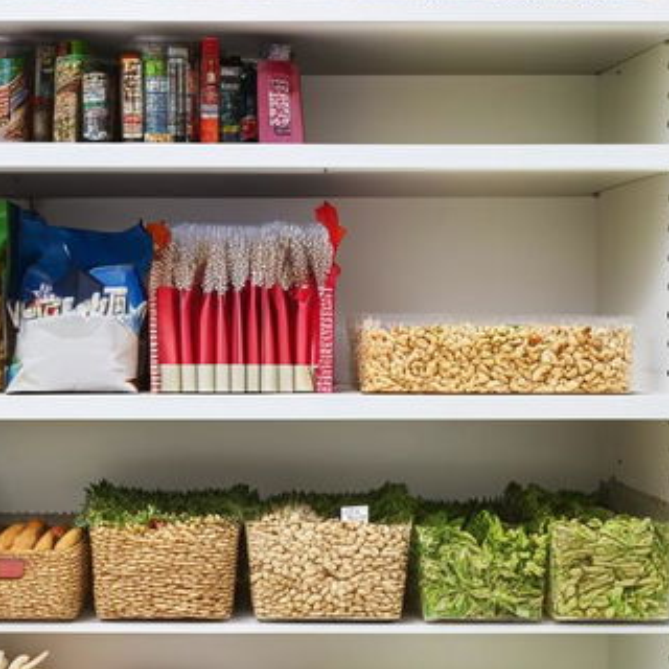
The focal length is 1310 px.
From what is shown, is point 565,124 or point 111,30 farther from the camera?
point 565,124

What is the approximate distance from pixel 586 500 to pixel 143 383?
0.78 metres

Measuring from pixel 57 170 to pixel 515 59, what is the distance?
0.83m

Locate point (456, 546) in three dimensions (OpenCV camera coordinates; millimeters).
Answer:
(189, 329, 2082)

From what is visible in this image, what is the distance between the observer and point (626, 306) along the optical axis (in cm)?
234

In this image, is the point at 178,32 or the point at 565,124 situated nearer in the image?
the point at 178,32

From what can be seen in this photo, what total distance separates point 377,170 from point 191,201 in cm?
54

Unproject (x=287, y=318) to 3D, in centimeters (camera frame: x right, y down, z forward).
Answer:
(-7, -3, 205)

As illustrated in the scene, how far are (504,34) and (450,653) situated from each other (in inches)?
44.6

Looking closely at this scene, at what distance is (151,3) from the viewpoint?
1.88 metres

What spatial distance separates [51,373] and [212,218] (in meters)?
0.53

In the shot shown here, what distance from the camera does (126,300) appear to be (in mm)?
2092

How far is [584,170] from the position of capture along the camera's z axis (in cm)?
200

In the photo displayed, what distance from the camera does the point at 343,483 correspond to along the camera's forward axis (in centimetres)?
244

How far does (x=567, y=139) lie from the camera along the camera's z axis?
245cm

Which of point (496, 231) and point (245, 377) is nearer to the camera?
point (245, 377)

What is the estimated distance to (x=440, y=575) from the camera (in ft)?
6.83

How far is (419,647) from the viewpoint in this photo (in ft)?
8.05

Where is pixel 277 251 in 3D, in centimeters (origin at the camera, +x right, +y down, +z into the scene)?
(-9, -13, 208)

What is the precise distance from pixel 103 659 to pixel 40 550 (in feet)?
1.46

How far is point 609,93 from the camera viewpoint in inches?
94.8
